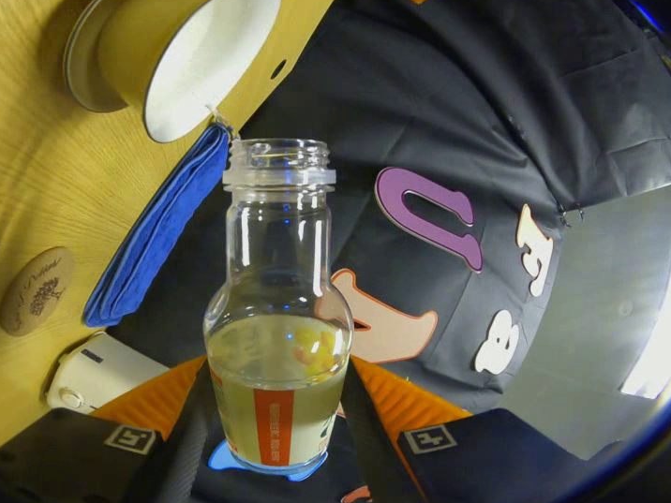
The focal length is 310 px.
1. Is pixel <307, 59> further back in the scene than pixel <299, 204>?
yes
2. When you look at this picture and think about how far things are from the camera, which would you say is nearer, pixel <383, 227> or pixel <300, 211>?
pixel <300, 211>
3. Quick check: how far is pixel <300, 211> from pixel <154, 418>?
9.3 cm
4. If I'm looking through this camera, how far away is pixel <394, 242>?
65.3 cm
